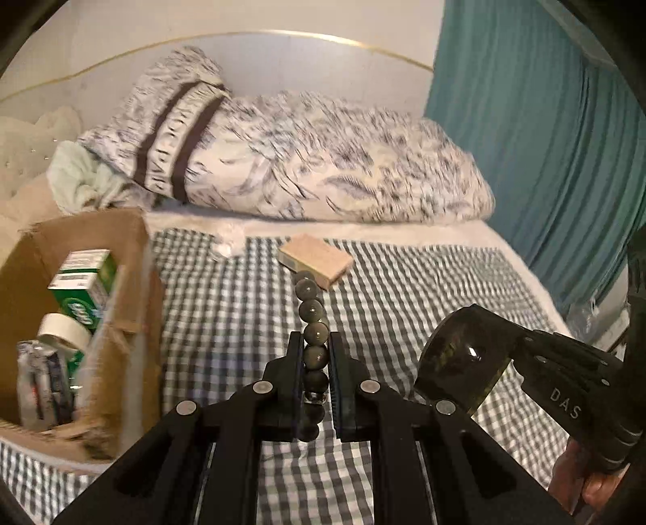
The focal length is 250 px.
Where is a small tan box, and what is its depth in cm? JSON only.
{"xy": [317, 258], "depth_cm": 39.5}
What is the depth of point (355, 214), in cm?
53.3
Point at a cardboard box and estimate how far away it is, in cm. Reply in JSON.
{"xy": [133, 250], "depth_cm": 18.4}
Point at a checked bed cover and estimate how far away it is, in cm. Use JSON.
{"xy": [403, 291], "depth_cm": 41.1}
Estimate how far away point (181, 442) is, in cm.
4.7
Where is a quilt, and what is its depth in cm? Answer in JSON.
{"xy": [303, 161], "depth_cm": 47.2}
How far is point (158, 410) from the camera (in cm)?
18.6
